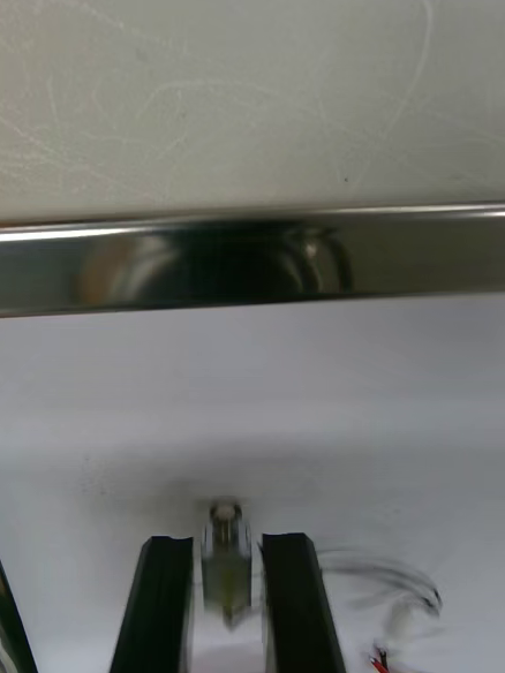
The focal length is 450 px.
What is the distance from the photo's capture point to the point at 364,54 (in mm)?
75

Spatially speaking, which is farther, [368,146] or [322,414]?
[322,414]

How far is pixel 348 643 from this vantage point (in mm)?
140

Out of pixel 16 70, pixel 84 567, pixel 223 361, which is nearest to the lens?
pixel 16 70

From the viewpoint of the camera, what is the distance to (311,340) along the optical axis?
94mm

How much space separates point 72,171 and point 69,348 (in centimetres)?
3.4

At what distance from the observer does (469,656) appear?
14.6 centimetres

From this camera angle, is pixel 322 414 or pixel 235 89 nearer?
pixel 235 89

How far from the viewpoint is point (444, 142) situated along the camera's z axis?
8.1cm

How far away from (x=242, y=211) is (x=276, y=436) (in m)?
0.051

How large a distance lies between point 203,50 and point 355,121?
0.092ft

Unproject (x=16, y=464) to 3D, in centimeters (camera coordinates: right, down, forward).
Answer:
(-5.4, 3.0, 10.2)

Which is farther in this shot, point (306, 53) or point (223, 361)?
point (223, 361)

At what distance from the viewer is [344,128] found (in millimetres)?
79

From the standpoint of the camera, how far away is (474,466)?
0.369 feet

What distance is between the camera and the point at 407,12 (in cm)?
7.3

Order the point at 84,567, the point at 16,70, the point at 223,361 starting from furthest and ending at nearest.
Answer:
1. the point at 84,567
2. the point at 223,361
3. the point at 16,70

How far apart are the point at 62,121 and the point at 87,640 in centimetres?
13.9

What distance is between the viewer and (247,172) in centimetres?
8.1

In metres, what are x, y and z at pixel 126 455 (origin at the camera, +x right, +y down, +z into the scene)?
(-0.029, 0.028, 0.103)

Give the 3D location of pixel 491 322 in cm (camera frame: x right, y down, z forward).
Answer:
(5.0, -0.3, 9.6)

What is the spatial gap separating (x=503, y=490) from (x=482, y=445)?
0.056ft

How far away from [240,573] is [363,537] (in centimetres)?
3.9
